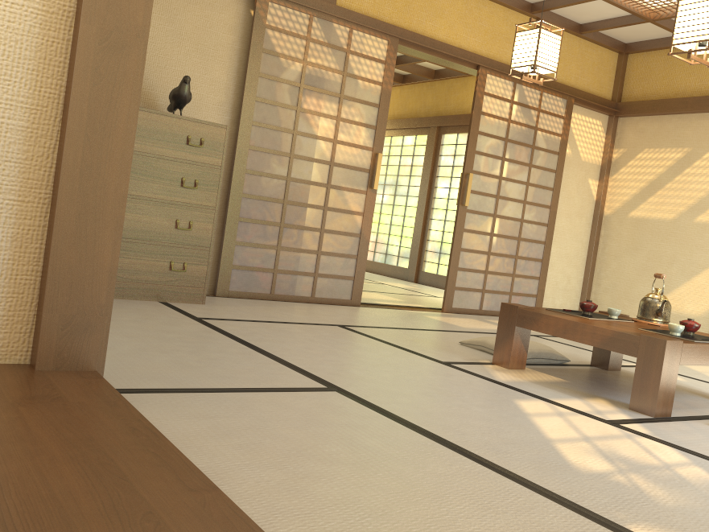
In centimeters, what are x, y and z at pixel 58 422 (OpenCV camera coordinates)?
(-65, 34, 155)

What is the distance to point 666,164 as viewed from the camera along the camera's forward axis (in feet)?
23.7

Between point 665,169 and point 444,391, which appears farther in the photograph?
point 665,169

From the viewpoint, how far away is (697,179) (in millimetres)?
6942

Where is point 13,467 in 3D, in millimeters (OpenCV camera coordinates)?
(-615, 363, 1279)

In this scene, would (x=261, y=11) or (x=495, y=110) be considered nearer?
(x=261, y=11)

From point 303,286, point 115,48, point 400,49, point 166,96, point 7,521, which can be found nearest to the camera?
point 7,521

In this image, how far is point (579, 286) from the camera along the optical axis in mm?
7763

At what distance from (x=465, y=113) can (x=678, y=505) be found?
26.5ft

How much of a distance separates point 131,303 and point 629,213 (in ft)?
17.6

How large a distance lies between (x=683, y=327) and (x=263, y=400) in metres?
2.20

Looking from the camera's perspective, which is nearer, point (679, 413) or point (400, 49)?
point (679, 413)

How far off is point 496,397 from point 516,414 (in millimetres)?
286

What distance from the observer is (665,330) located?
3.78 m

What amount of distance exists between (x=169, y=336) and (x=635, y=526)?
7.50ft

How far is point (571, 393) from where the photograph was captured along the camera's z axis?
3.50 meters

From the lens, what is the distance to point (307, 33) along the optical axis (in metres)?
5.43

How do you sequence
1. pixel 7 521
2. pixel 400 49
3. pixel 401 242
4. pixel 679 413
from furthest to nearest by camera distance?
pixel 401 242 > pixel 400 49 > pixel 679 413 > pixel 7 521

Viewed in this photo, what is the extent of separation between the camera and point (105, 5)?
6.34 ft

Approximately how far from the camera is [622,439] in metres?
2.74

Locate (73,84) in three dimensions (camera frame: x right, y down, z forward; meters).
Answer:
(-0.76, -0.49, 1.91)

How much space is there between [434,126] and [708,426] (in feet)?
24.2

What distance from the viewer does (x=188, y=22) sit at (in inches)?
197
